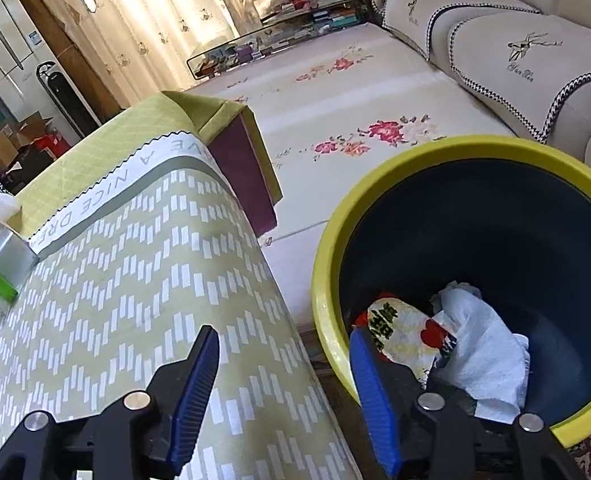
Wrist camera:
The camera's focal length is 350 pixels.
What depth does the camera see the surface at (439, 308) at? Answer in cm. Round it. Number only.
31
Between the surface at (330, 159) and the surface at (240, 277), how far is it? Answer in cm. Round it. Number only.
92
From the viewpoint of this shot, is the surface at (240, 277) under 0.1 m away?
nope
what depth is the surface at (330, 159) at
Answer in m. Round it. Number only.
1.07
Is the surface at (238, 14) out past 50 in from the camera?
yep
